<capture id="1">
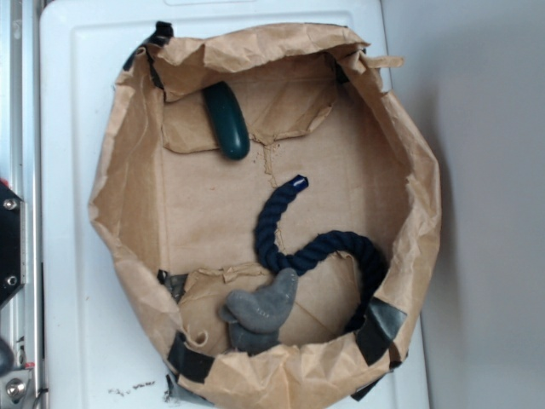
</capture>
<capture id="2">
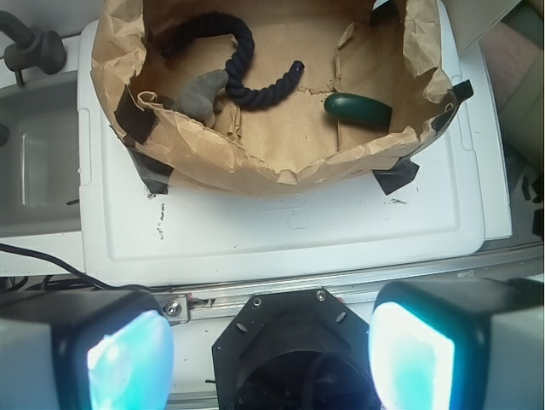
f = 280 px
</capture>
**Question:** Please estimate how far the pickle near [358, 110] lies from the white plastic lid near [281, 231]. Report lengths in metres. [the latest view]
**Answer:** 0.135 m

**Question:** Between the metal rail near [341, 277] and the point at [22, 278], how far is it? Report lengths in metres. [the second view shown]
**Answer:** 0.359 m

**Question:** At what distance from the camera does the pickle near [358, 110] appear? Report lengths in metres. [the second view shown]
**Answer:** 0.257 m

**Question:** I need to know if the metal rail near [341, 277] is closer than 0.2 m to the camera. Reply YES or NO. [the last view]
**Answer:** NO

